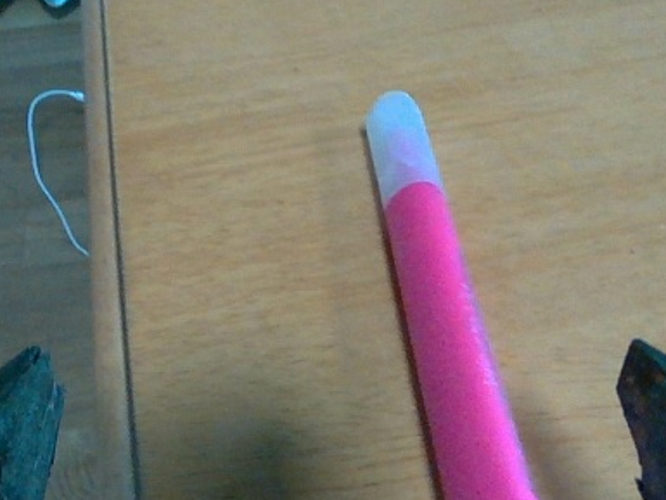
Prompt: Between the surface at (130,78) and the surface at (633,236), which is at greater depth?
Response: That's the surface at (130,78).

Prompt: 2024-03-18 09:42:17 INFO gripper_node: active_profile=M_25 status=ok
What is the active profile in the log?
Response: The active profile is M_25.

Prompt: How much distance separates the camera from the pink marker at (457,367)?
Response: 5.4 inches from the camera.

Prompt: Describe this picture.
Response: A bright pink stick-like object with a translucent whitish end lies on a light wooden surface, with a thin white cord at the left and dark gripper tips at the lower edges.

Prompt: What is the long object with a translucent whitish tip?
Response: It looks like a bright pink marker or a similar stick-shaped item.

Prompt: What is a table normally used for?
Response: Holding things or working on

